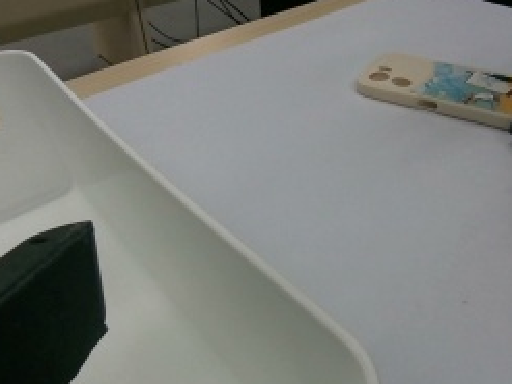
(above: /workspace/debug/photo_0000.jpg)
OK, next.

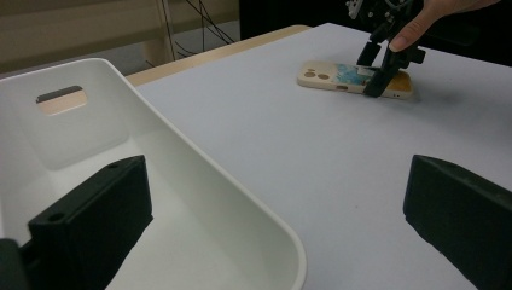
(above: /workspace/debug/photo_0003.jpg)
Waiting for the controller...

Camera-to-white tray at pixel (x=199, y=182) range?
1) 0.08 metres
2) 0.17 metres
2)
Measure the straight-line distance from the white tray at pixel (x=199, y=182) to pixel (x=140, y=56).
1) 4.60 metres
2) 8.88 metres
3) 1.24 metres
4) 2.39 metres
4)
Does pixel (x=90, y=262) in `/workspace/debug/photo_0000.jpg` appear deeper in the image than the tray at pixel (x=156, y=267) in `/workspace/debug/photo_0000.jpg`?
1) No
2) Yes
1)
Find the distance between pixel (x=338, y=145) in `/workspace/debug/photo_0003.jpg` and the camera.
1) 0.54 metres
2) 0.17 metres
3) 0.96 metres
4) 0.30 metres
4)
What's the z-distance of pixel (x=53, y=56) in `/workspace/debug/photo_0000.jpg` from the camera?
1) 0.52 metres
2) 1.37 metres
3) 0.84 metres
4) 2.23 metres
4)
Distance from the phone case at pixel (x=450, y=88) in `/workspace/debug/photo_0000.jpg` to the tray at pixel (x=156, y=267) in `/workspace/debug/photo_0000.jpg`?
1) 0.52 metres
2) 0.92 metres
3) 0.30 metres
3)
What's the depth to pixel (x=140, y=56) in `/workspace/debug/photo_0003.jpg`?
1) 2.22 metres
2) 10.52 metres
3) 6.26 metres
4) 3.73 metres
1)
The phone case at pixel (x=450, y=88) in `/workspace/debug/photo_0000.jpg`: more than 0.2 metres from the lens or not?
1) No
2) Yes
2)
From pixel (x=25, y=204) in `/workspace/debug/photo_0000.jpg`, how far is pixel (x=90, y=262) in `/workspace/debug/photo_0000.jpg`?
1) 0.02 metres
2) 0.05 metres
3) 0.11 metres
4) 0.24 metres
4)
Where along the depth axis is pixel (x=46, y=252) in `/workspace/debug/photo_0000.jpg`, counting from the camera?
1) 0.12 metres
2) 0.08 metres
2)
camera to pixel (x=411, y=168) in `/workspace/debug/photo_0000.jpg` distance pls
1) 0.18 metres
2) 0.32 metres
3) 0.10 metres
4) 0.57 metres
2)
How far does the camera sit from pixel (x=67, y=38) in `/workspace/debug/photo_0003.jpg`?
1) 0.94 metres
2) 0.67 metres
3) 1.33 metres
3)
